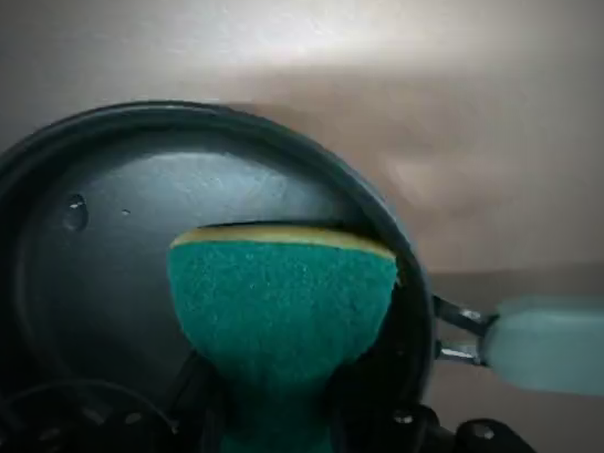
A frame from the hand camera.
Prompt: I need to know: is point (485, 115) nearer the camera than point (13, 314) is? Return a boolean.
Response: True

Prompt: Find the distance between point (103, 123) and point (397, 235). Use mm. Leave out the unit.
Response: 90

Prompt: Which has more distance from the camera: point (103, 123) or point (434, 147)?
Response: point (434, 147)

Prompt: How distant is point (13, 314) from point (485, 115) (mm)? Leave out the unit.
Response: 184

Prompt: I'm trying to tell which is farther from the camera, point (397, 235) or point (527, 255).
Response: point (527, 255)

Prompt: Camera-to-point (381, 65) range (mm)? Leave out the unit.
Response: 135

